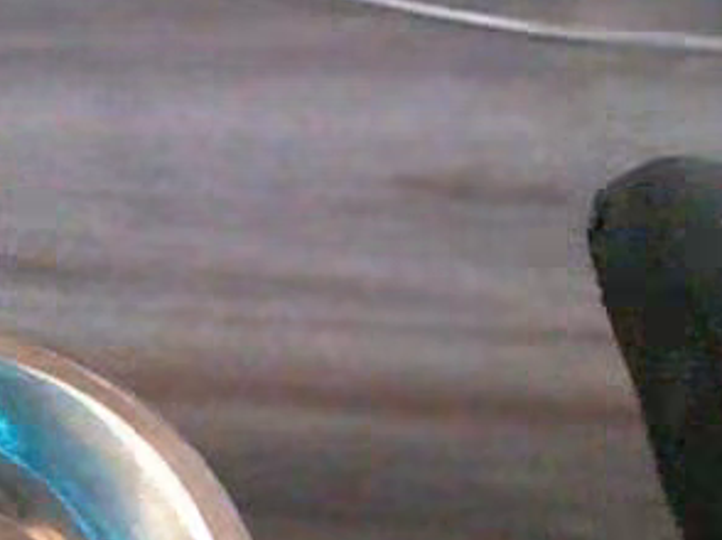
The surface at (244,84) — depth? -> I'd say 289 millimetres.
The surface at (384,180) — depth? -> I'd say 252 millimetres.
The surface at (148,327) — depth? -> I'd say 207 millimetres.
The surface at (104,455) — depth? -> I'd say 157 millimetres.
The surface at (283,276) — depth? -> I'd say 222 millimetres.
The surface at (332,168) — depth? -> I'd say 255 millimetres.
